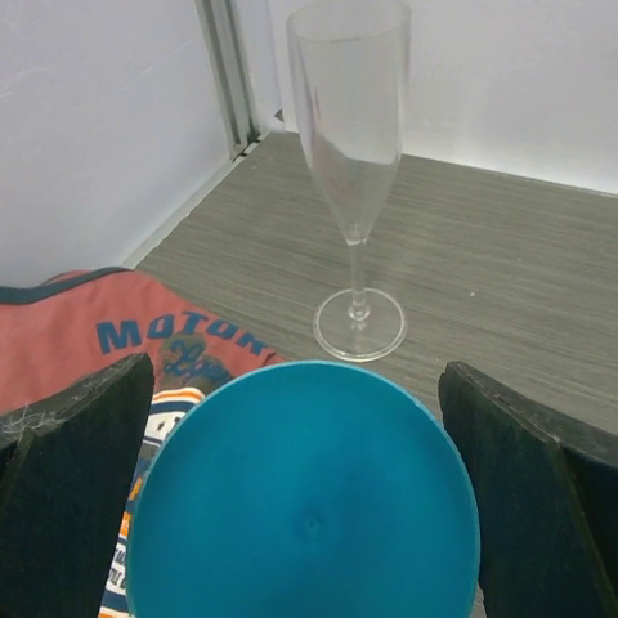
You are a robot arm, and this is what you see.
> My fingers vs the blue bowl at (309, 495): how far apart, left to right in mm?
right 4
